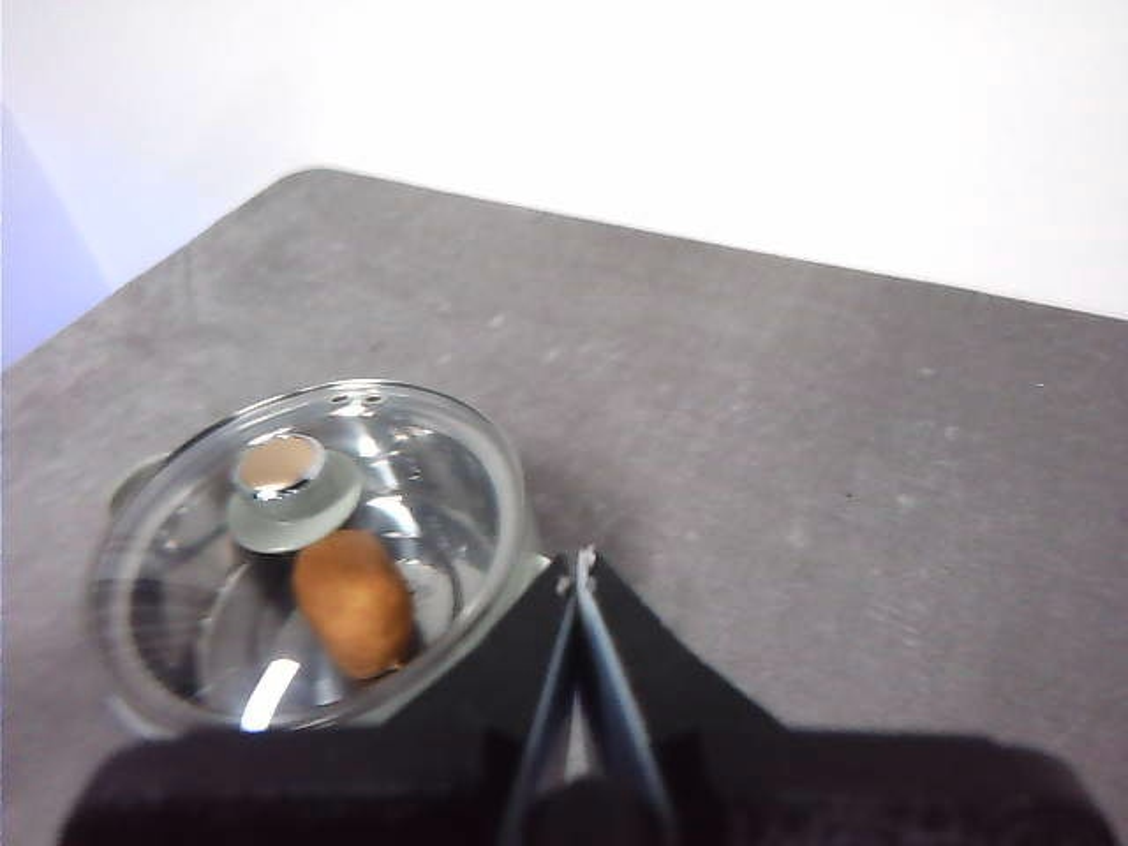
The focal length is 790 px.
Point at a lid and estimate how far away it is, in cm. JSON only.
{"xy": [244, 612], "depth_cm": 50.7}
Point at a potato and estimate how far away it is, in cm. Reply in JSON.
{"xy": [355, 600], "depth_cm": 44.8}
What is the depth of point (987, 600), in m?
0.53
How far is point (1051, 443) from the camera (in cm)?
61.3
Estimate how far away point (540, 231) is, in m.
0.90
